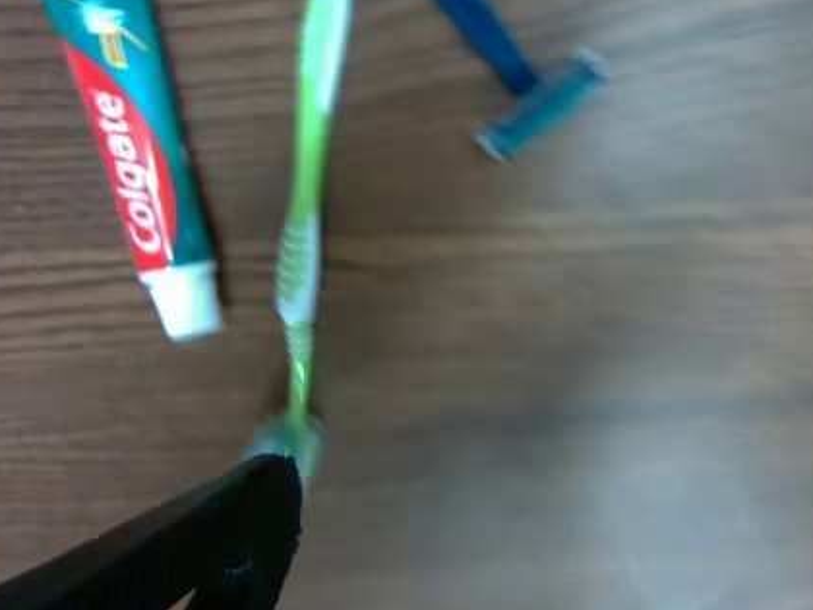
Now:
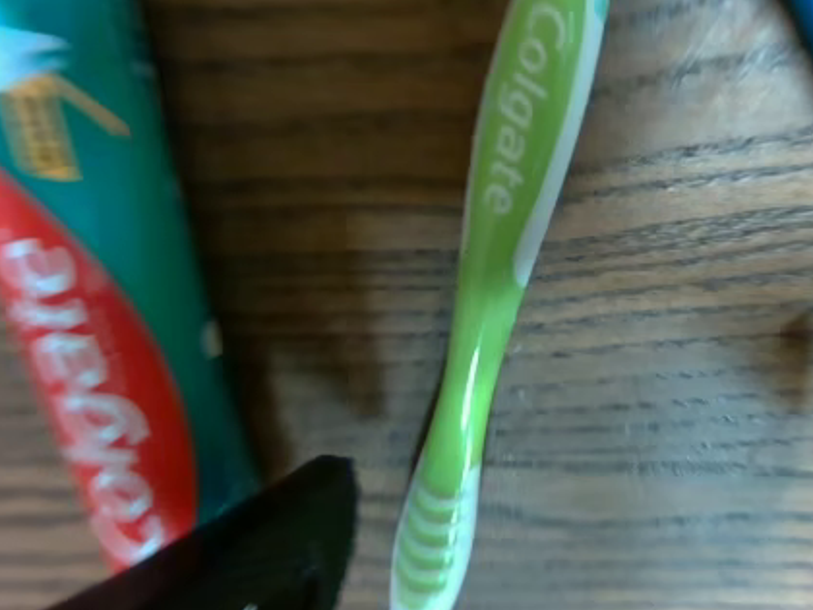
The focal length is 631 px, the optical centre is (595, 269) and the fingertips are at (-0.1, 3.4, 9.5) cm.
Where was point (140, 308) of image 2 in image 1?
[151, 126]
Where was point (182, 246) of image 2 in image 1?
[170, 106]
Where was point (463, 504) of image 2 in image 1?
[308, 232]
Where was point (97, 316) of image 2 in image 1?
[132, 127]
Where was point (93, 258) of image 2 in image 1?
[132, 102]
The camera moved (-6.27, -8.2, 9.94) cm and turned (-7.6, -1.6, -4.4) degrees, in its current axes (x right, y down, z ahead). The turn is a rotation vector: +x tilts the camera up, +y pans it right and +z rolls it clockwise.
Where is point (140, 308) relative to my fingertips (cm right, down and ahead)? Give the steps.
In image 1: (151, 126)
Lens distortion: small
Without the rotation = (151, 126) rotated by (7.6, 1.6, 4.4) degrees = (174, 4)
Parallax in y = 4 − 308 = -304 px
Pixels from centre = 4 − 269 = -265 px
Depth = (focal length × move down − pixels from centre × move ahead) ÷ parallax = (631 × (-8.2) − (-265) × 9.94) ÷ (-304) = (-5174.2 − (-2634.1)) ÷ (-304) = -2540.1 ÷ (-304) = 8.4 cm
Right of the camera = (x − centre x) × depth ÷ focal length = (140 − 595) × 8.4 ÷ 631 = -6.1 cm
Down from the camera = (y − centre y) × depth ÷ focal length = (308 − 269) × 8.4 ÷ 631 = 0.5 cm
Offset = (right, down, depth) − fingertips = (-6.1, 0.5, 8.4) − (-0.1, 3.4, 9.5) = (-6.0, -2.9, -1.1) cm
Between the fingers? no
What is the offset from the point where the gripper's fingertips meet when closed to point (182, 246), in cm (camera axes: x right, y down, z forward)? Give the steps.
In image 1: (170, 106)
Lens distortion: small
Without the rotation = (170, 106) rotated by (7.6, 1.6, 4.4) degrees = (193, -16)
Parallax in y = -16 − 246 = -262 px
Pixels from centre = -16 − 269 = -285 px
Depth = (focal length × move down − pixels from centre × move ahead) ÷ parallax = (631 × (-8.2) − (-285) × 9.94) ÷ (-262) = (-5174.2 − (-2832.9)) ÷ (-262) = -2341.3 ÷ (-262) = 8.9 cm
Right of the camera = (x − centre x) × depth ÷ focal length = (182 − 595) × 8.9 ÷ 631 = -5.8 cm
Down from the camera = (y − centre y) × depth ÷ focal length = (246 − 269) × 8.9 ÷ 631 = -0.3 cm
Offset = (right, down, depth) − fingertips = (-5.8, -0.3, 8.9) − (-0.1, 3.4, 9.5) = (-5.7, -3.7, -0.6) cm
Between the fingers? no
